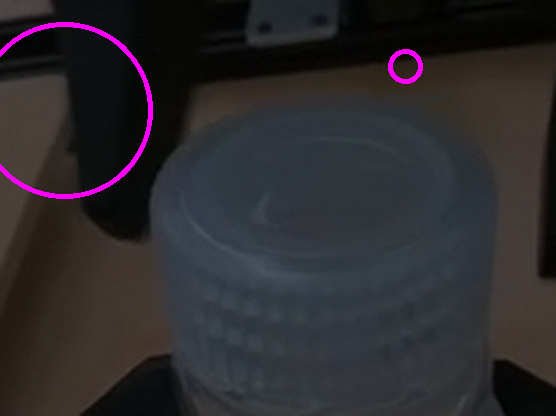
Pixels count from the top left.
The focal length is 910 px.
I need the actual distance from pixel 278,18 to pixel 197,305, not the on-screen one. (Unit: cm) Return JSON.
{"estimate_cm": 45.2}
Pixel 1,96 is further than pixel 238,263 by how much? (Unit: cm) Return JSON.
{"estimate_cm": 39.7}
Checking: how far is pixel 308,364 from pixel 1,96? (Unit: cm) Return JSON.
{"estimate_cm": 42.7}
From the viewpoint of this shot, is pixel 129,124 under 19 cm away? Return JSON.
{"estimate": true}
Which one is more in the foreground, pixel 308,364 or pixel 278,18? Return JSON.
{"estimate": "pixel 308,364"}
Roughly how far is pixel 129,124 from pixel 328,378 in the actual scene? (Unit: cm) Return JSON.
{"estimate_cm": 3.3}
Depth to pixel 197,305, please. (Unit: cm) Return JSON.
{"estimate_cm": 7.5}
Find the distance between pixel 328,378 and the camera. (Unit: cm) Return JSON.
{"estimate_cm": 7.3}
